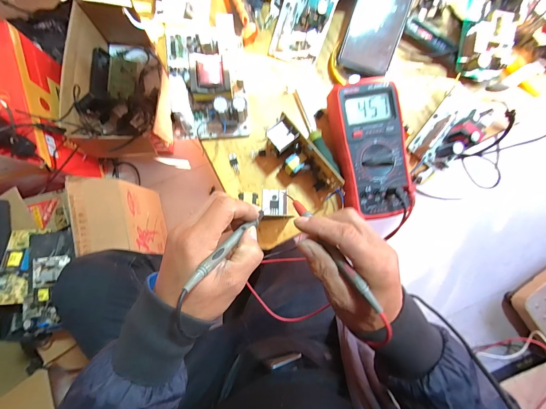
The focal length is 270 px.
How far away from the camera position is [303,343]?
47.7cm

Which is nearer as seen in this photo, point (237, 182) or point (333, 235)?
point (333, 235)

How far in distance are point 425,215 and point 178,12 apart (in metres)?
0.919

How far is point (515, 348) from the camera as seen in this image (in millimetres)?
935

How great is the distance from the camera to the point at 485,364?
3.063ft

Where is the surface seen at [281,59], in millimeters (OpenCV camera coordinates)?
(12, -216, 407)

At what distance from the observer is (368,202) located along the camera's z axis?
1.188 ft

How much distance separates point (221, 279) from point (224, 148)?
8.48 inches

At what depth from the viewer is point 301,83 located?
0.405m

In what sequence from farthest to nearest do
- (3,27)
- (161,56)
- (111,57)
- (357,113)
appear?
(111,57), (3,27), (161,56), (357,113)

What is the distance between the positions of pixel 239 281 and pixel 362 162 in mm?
226

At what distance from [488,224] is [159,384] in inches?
44.73

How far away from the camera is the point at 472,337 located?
94.9 centimetres

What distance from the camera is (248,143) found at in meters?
0.397

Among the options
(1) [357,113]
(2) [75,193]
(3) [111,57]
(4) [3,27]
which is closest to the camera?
(1) [357,113]

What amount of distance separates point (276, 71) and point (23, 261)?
0.602m

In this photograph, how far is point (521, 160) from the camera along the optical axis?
3.391ft

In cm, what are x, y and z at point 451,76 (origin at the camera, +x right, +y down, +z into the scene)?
(27.0, -19.4, 41.3)

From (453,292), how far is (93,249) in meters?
1.099

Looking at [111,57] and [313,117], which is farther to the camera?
[111,57]

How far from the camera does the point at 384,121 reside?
360 millimetres

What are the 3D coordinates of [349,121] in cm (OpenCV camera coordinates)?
(10.1, -11.0, 35.9)

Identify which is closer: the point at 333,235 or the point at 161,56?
the point at 333,235
